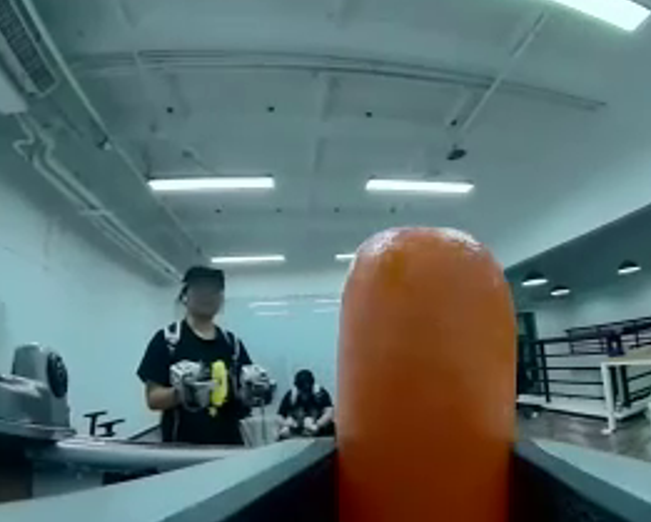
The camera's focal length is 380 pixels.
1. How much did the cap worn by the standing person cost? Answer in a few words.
Can't tell from the photo.
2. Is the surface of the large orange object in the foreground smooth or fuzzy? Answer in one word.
Smooth
3. Is the point at (577, 261) further back in the scene than the carrot at pixel (425, 425)?
yes
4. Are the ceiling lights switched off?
No, the ceiling lights are on.
